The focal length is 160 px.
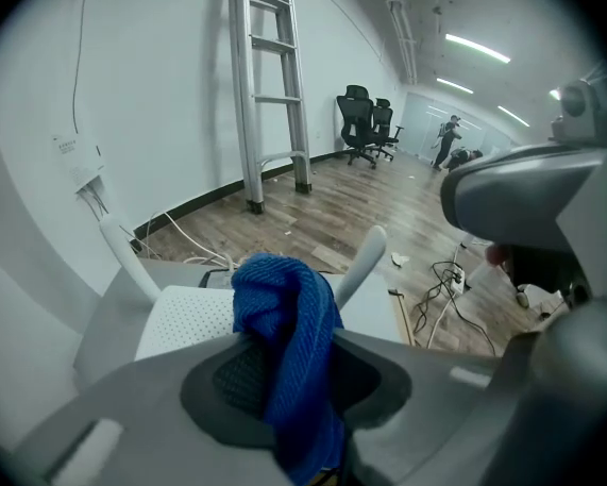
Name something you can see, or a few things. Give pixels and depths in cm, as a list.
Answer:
- white router (185,318): 12.2 cm
- blue cloth (287,324): 7.7 cm

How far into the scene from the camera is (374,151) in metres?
3.340

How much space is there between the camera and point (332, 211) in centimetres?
114.5

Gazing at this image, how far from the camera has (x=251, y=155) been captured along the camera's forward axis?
0.824m

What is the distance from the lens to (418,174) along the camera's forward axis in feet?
8.366

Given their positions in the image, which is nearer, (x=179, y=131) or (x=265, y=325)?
(x=265, y=325)

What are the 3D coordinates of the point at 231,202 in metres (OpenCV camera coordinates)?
(-0.533, -0.304, 1.108)

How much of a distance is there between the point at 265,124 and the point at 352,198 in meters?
0.965

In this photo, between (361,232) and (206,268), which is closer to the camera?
(206,268)

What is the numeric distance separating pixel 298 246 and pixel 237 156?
2.872 ft

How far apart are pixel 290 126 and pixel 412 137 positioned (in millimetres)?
5589

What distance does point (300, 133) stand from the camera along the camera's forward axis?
1.015 m

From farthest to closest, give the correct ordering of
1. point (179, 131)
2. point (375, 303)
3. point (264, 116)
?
1. point (264, 116)
2. point (179, 131)
3. point (375, 303)

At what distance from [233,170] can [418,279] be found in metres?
1.432

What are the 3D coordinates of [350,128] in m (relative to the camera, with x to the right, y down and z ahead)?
(0.677, -1.625, 1.979)

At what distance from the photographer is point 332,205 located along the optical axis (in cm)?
121.0

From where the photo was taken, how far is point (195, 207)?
0.984 metres

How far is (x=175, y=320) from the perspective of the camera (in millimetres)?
119
